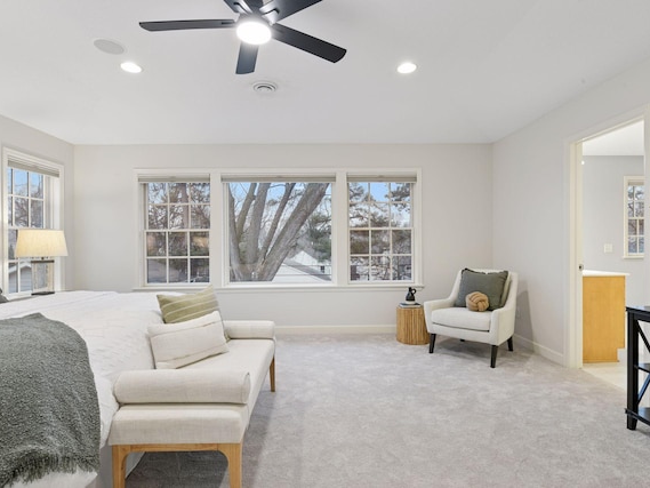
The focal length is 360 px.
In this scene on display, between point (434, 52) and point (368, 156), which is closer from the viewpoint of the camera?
point (434, 52)

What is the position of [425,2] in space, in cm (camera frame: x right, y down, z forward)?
(65, -156, 235)

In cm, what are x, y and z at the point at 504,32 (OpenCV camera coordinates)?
(131, -154, 266)

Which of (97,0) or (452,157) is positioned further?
(452,157)

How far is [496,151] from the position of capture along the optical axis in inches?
180

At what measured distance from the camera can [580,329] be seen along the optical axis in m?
3.42

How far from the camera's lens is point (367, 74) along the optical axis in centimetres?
323

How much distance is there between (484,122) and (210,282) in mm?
3770

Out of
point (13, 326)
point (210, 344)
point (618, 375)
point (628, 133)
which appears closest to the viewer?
point (13, 326)

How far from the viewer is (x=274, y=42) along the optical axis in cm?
279

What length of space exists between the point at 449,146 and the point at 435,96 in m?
1.10

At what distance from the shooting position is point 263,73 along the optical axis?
10.5ft

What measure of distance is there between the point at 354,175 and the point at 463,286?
6.19 feet

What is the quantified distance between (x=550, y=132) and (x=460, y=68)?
4.01ft

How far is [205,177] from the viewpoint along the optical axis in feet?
15.0

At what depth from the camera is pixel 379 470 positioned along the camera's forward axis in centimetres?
188

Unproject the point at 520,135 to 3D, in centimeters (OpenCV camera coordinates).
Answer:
(219, -122, 409)

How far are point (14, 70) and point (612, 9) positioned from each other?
173 inches

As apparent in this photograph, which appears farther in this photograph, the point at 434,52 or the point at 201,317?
the point at 434,52

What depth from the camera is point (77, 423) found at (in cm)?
136

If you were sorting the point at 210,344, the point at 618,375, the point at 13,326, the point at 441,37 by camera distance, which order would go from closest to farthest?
the point at 13,326 → the point at 210,344 → the point at 441,37 → the point at 618,375

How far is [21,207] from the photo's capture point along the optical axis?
12.7ft

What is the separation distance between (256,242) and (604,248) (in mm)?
4771
